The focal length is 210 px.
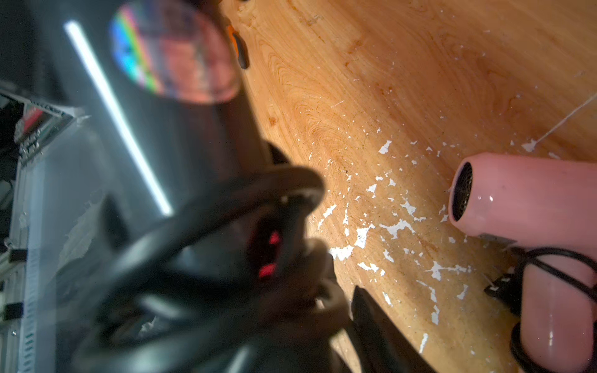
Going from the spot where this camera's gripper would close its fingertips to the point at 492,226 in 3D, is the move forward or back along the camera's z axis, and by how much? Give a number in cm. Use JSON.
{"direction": "forward", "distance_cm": 7.5}

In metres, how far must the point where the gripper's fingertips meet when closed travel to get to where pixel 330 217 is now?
0.182

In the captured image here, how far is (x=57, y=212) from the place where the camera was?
47.1 cm

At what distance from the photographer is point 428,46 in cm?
28.7

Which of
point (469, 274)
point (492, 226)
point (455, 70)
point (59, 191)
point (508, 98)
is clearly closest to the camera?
point (492, 226)

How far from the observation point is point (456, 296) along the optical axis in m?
0.209

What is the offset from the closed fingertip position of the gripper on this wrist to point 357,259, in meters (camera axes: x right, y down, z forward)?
(0.077, 0.035, 0.152)

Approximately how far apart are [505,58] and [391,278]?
281 mm

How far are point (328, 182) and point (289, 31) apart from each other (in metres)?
0.281

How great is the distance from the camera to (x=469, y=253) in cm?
21.4

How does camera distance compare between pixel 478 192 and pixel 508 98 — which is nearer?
pixel 478 192

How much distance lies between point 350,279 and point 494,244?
0.147m

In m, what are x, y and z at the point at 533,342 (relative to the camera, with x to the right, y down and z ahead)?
(0.179, 0.111, 0.156)

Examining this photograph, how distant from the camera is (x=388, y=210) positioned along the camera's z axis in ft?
0.821

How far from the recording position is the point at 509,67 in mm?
248

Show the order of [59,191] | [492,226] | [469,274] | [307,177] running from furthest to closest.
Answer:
[59,191] → [469,274] → [492,226] → [307,177]

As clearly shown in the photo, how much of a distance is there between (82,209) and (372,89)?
60.7 cm

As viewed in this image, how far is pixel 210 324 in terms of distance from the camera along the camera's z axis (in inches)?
1.72

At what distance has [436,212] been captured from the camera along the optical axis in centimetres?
23.4

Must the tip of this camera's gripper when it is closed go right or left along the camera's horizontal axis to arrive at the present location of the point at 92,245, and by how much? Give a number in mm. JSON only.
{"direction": "left", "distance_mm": 388}

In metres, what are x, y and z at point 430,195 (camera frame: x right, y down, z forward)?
(0.159, 0.015, 0.240)

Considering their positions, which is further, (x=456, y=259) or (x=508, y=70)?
(x=508, y=70)

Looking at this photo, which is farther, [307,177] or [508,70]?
[508,70]

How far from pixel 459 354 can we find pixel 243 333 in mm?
257

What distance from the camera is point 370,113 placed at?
290mm

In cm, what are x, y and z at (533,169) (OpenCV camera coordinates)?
(18.8, -0.9, 16.2)

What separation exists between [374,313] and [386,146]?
0.241 metres
